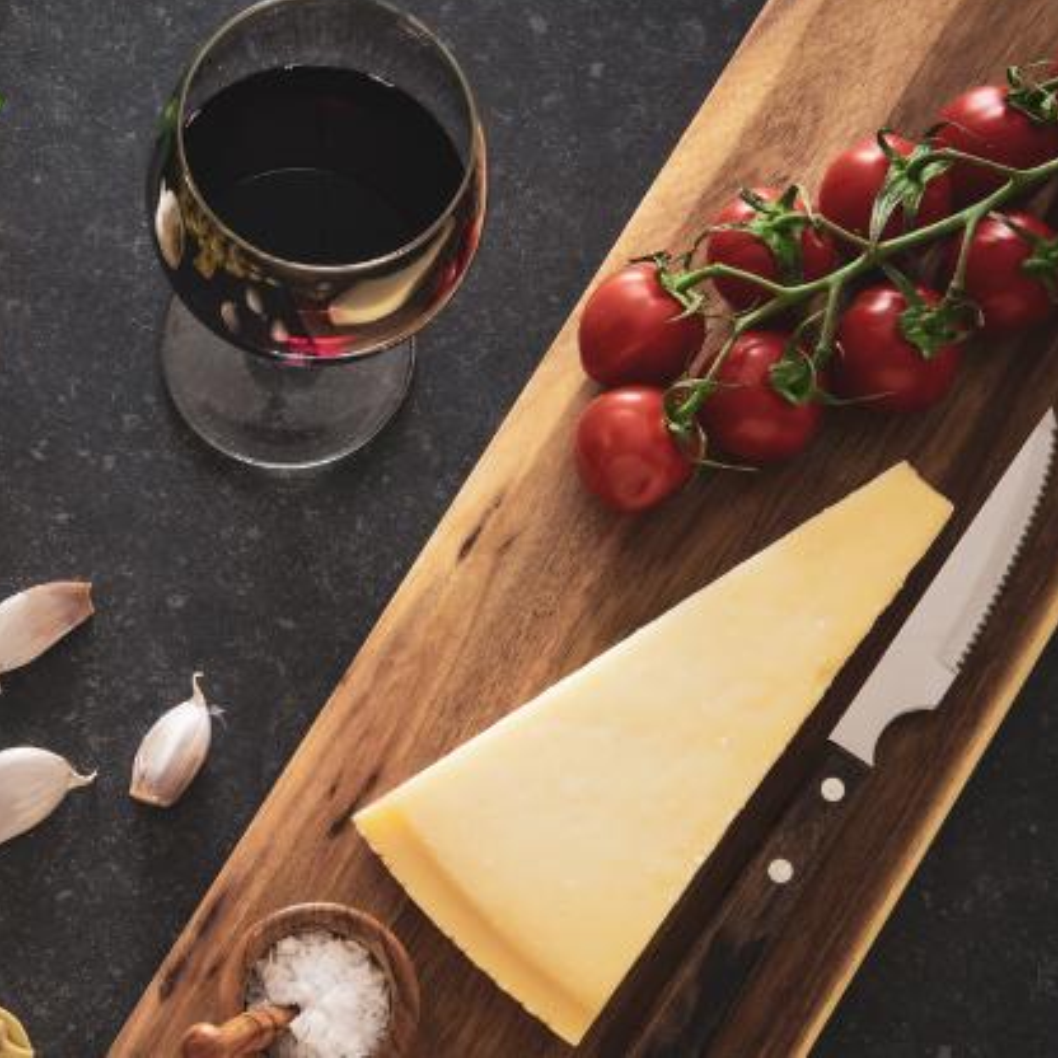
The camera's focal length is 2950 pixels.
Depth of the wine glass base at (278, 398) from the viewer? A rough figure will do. 32 inches
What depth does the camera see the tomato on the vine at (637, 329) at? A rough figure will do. 29 inches
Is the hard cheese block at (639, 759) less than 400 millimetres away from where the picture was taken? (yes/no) no
